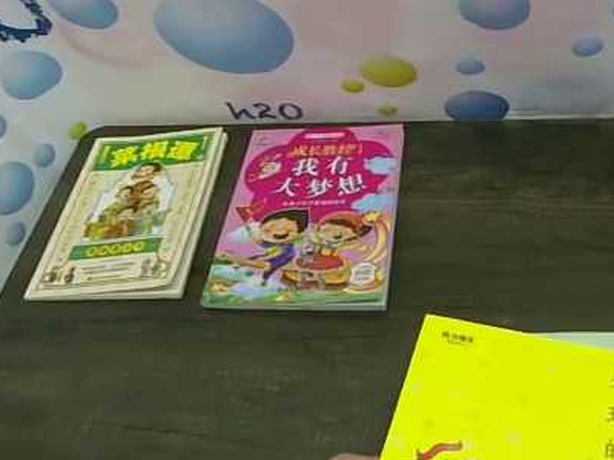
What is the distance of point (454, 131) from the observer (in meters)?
0.739

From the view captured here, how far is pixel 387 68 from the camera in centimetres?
67.1

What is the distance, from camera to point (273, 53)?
2.205 ft

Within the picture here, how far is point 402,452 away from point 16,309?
39.8 centimetres

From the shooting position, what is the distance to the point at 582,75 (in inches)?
24.84

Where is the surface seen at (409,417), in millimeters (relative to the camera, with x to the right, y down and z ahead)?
(68, 130, 480)

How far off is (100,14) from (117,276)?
258 mm

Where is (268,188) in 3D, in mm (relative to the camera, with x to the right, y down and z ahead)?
(-36, -47, 722)

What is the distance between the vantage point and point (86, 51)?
716 millimetres

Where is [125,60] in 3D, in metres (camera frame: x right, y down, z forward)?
(-0.174, -0.185, 0.719)

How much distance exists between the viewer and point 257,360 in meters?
0.631

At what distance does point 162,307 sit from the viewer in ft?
2.220

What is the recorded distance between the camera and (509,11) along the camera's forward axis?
1.835 feet

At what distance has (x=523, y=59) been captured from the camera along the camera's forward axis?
24.63 inches
